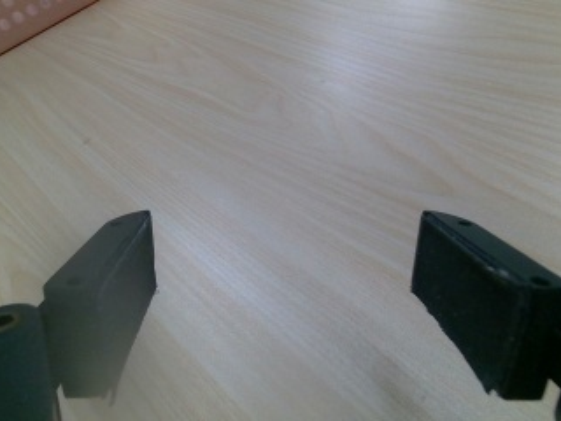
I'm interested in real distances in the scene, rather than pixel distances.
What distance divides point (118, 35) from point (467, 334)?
36.7 centimetres

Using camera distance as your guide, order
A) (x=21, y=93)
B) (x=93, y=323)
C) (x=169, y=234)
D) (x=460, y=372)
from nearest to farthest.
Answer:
(x=93, y=323), (x=460, y=372), (x=169, y=234), (x=21, y=93)

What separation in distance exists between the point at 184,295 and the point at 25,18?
359 mm

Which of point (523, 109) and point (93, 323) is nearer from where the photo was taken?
point (93, 323)

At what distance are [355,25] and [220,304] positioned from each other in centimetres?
23.0

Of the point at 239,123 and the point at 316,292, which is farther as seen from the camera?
the point at 239,123

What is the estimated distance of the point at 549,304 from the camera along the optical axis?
68mm

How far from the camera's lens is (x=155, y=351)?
154mm

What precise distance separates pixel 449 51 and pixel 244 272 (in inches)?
7.66

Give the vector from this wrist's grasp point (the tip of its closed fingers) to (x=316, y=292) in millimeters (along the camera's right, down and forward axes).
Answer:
(15, 28, 49)

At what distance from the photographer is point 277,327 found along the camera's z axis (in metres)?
0.154

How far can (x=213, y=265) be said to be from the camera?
176 mm

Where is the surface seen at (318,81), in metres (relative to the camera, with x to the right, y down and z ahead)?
(0.024, -0.084, 0.250)

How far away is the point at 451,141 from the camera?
0.203m

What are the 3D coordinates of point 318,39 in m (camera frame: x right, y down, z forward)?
(0.027, -0.125, 0.281)

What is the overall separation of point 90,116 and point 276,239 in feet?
0.589

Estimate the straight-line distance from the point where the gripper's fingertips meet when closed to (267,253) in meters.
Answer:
0.065

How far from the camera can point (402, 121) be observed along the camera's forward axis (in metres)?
0.217

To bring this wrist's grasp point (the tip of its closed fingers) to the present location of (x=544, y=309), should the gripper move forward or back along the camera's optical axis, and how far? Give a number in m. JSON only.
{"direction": "back", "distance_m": 0.045}

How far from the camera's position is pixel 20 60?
338mm

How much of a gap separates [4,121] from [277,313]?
26.9 centimetres

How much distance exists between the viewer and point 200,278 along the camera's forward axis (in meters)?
0.173

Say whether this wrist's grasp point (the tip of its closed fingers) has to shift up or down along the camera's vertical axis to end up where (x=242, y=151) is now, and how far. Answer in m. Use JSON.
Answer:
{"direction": "up", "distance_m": 0.040}

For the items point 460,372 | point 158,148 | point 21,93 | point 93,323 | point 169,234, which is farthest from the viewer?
point 21,93

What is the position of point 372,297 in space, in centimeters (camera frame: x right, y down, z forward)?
(3.7, 3.5, 15.7)

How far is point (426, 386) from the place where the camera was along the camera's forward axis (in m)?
0.135

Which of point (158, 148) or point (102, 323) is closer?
point (102, 323)
